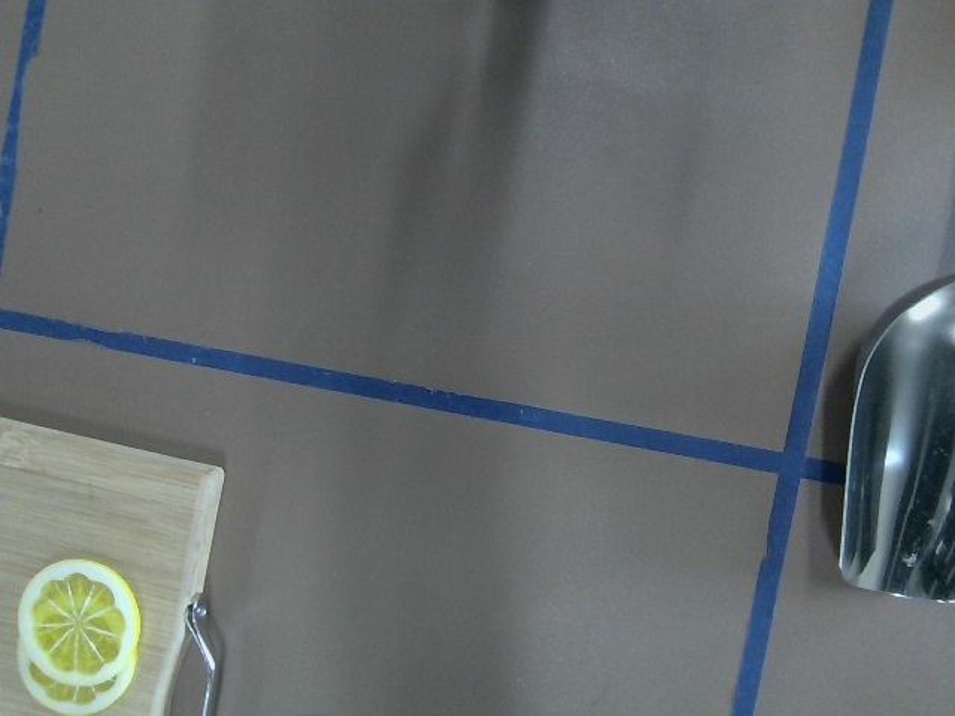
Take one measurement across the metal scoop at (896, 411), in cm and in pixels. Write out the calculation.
Actual span ≈ 13.0 cm
Endpoints: (896, 303), (896, 595)
Span in pixels = 595 - 303 = 292 px
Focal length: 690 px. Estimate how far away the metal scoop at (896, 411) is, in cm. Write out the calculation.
Depth = focal length * actual span / span in pixels = 690 * 13.0 / 292 = 30.7 cm
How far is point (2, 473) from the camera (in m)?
0.33
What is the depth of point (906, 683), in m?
0.31
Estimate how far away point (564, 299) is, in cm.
32.4
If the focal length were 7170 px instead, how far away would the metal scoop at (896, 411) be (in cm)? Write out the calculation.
Depth = focal length * actual span / span in pixels = 7170 * 13.0 / 292 = 319.2 cm
